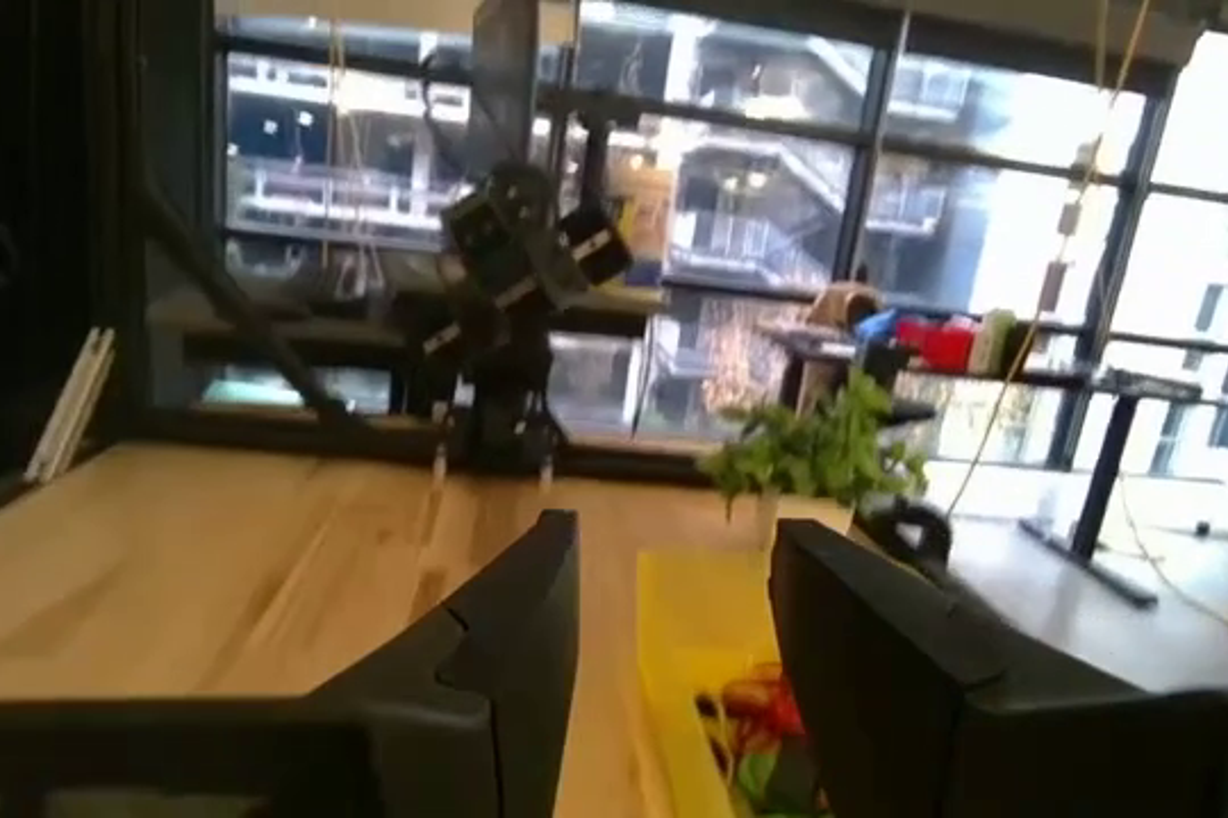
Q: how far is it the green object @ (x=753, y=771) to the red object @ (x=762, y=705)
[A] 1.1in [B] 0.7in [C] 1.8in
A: C
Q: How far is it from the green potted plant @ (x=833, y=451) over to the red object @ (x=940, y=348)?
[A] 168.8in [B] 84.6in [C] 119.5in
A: B
